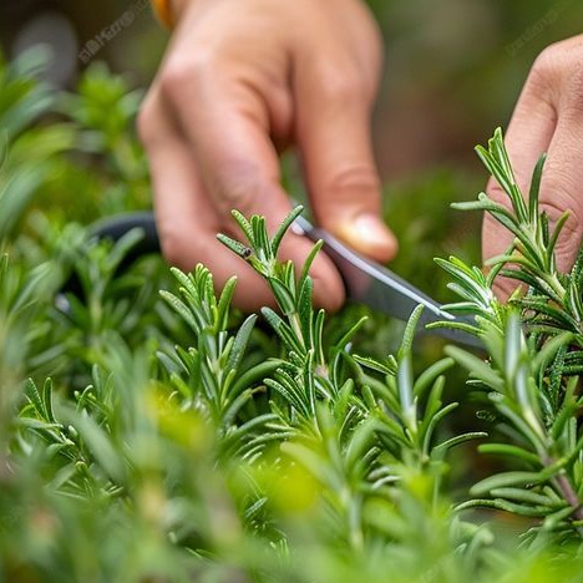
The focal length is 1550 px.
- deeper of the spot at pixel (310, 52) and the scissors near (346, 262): the spot at pixel (310, 52)
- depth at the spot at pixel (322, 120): 743 mm
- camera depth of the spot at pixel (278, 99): 747 mm
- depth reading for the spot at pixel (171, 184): 707 mm
